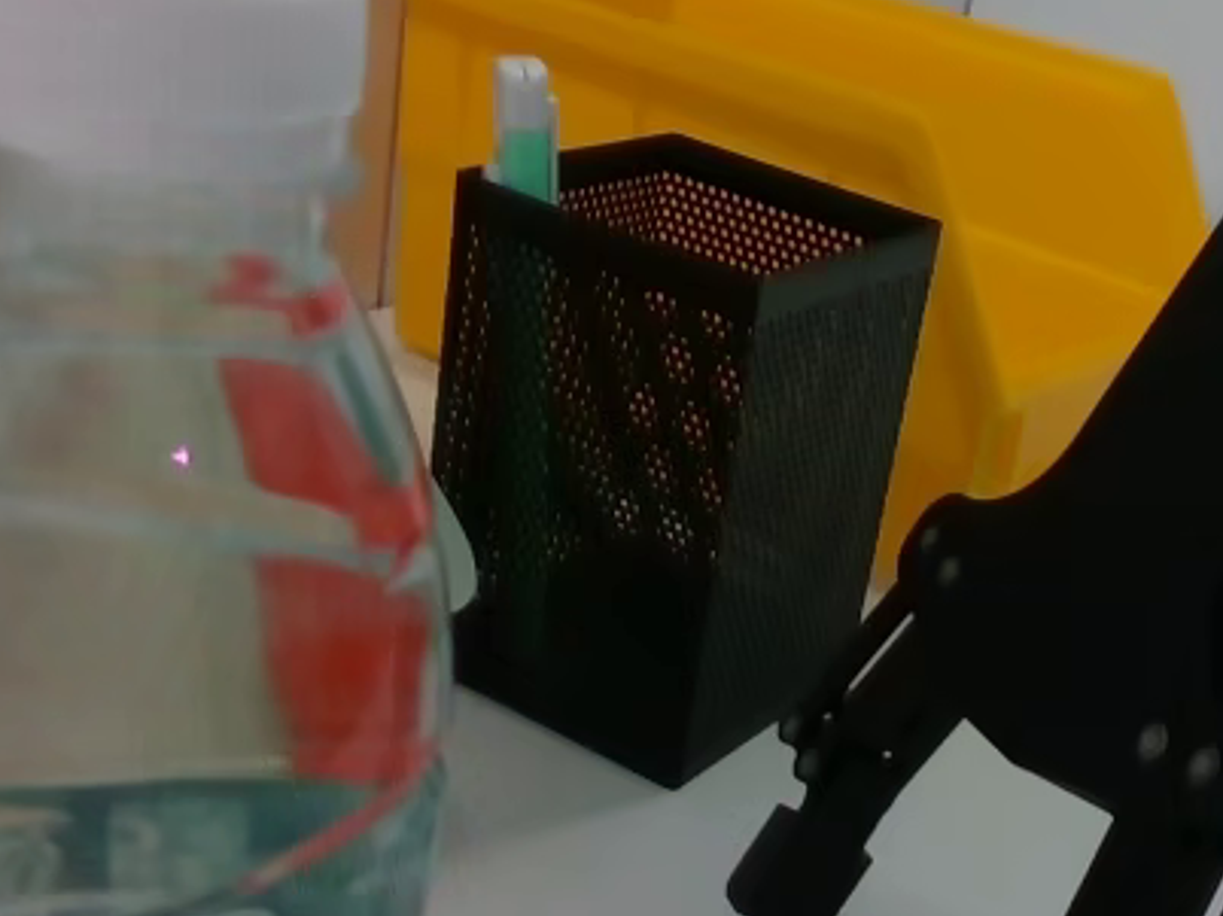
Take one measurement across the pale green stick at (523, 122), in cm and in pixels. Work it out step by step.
Actual size ≈ 2.5 cm
Endpoints: (523, 59), (523, 193)
Apparent size = 193 - 59 = 134 px
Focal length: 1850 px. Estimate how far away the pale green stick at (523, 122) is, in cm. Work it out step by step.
Depth = focal length * actual size / apparent size = 1850 * 2.5 / 134 = 34.5 cm
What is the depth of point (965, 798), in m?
0.39
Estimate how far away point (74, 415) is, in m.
0.16
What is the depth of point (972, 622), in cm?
26.4
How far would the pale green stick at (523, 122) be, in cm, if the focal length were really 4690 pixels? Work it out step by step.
Depth = focal length * actual size / apparent size = 4690 * 2.5 / 134 = 87.5 cm
